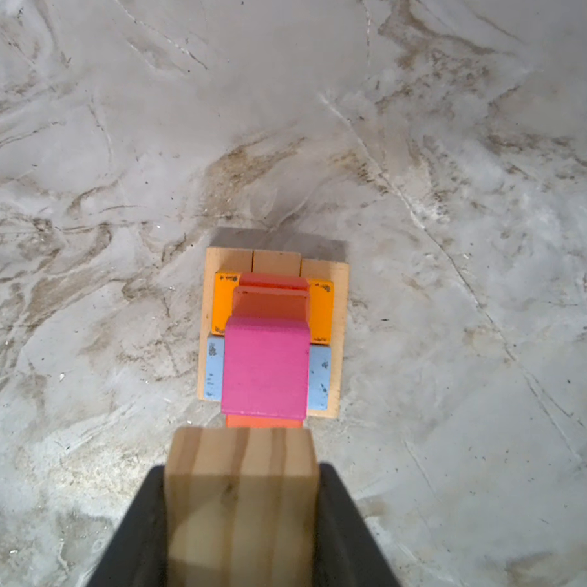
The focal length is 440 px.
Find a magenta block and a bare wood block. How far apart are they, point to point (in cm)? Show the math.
Magenta block: at (266, 344), depth ≈ 14.7 cm
Bare wood block: at (240, 476), depth ≈ 8.2 cm
Offset in the image plane ≈ 1.2 cm
Depth offset = 14.7 - 8.2 = 6.5 cm
Total distance = √(offset in the image plane² + depth offset²) = √(1.2² + 6.5²) = 6.6 cm
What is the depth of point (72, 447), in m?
0.248
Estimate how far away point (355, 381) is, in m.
0.237
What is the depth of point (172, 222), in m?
0.242
